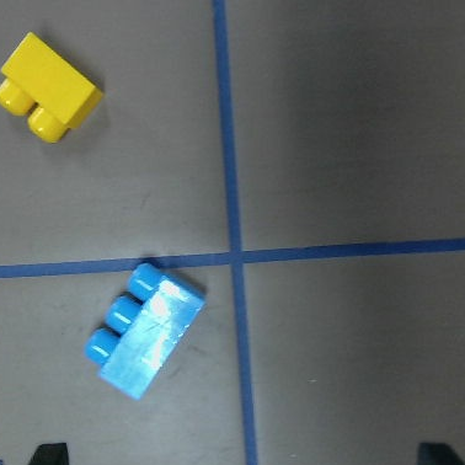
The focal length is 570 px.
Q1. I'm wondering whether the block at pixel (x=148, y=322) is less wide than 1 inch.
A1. No.

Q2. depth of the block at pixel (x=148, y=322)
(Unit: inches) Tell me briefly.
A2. The distance between the lens and the block at pixel (x=148, y=322) is 17.1 inches.

